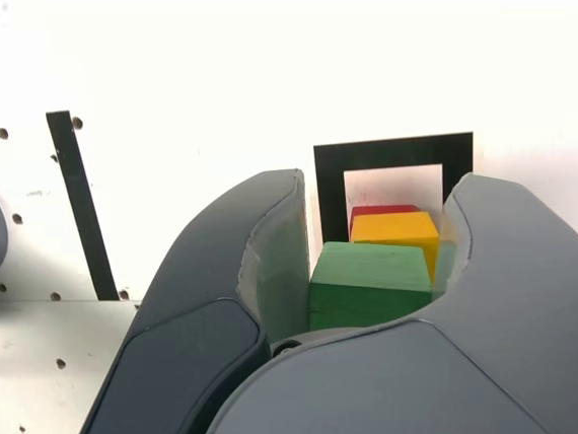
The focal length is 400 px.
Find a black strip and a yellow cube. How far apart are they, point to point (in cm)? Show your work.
Black strip: pixel (60, 125), depth ≈ 28.2 cm
Yellow cube: pixel (401, 228), depth ≈ 19.0 cm
Gap across the image ≈ 23.2 cm
Depth gap = 28.2 − 19.0 = 9.2 cm
Distance = √(gap across the image² + depth gap²) = √(23.2² + 9.2²) = 25.0 cm
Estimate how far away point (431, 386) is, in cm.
5.3
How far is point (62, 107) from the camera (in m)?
0.278
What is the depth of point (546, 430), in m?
0.047
